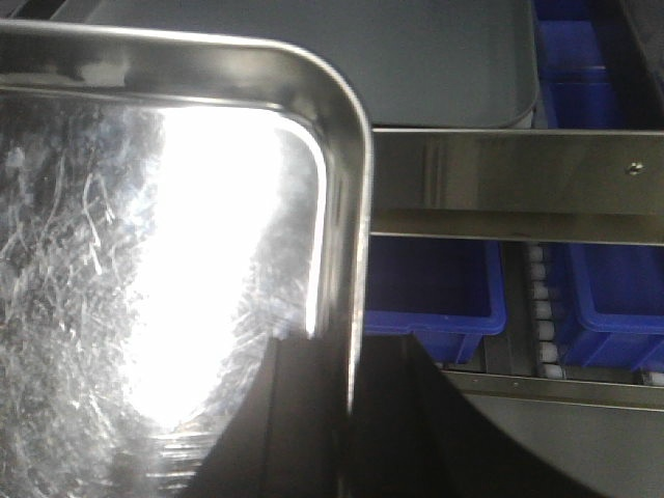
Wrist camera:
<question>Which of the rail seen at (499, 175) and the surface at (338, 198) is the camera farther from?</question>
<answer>The rail seen at (499, 175).</answer>
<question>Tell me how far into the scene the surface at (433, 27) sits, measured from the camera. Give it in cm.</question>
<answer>36.7 cm.</answer>
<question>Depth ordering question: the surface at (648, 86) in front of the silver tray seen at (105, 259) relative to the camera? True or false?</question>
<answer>False.</answer>
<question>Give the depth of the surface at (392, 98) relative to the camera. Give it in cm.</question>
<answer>32.7 cm.</answer>
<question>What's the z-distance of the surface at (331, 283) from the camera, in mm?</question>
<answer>141 mm.</answer>
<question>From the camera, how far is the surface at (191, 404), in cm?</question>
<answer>14.7 cm.</answer>
